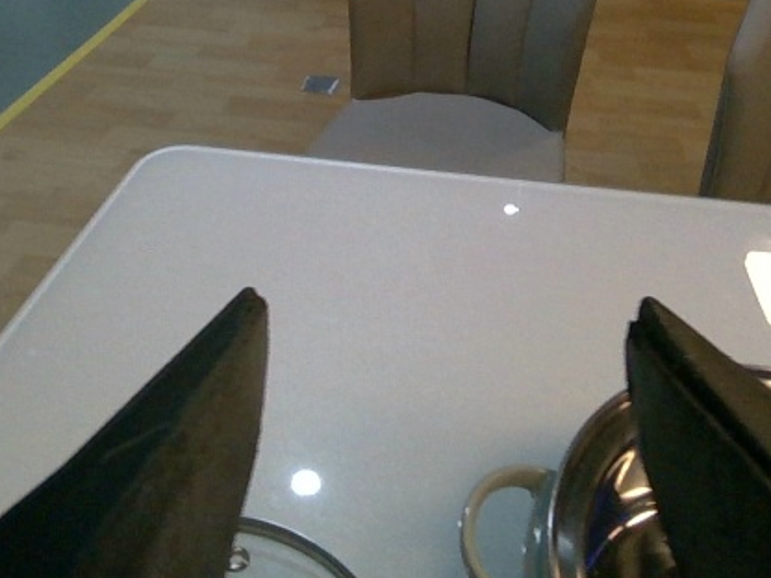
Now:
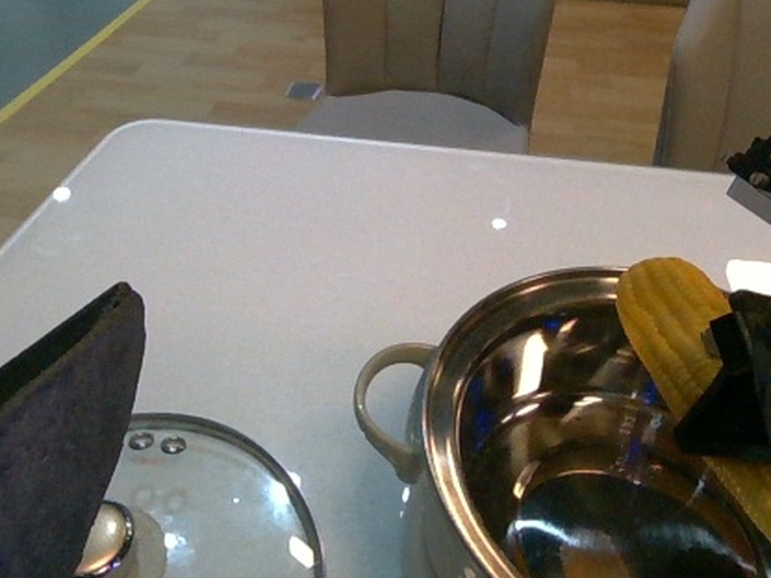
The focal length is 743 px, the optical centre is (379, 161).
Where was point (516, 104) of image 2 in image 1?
[551, 110]
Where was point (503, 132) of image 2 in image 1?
[538, 139]
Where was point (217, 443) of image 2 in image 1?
[287, 550]
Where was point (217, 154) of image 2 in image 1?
[254, 186]
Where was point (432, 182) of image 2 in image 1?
[488, 218]
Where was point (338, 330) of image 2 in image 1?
[403, 402]
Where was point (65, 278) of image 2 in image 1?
[100, 338]
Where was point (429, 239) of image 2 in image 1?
[490, 288]
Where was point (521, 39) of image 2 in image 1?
[558, 43]
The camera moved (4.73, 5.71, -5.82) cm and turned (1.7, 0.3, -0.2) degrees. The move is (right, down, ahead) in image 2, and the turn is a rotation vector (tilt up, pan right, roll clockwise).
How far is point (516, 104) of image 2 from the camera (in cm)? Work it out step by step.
Same point in image 1: (551, 110)
Lens distortion: small
Without the rotation = (551, 110) rotated by (-1.7, -0.3, 0.2) degrees = (547, 133)
Disparity in x = 547 - 516 = 31 px
Pixels from centre = 547 - 379 = 168 px
Depth = (focal length * move right - pixels from centre * move ahead) / disparity = (743 * 4.73 - 168 * (-5.82)) / 31 = (3514.39 - (-977.76)) / 31 = 4492.15 / 31 = 144.9 cm
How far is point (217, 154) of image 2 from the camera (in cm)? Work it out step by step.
Same point in image 1: (254, 186)
Lens distortion: small
Without the rotation = (254, 186) rotated by (-1.7, -0.3, 0.2) degrees = (250, 208)
Disparity in y = 208 - 154 = 54 px
Pixels from centre = 208 - 161 = 47 px
Depth = (focal length * move down - pixels from centre * move ahead) / disparity = (743 * 5.71 - 47 * (-5.82)) / 54 = (4242.53 - (-273.54)) / 54 = 4516.07 / 54 = 83.6 cm
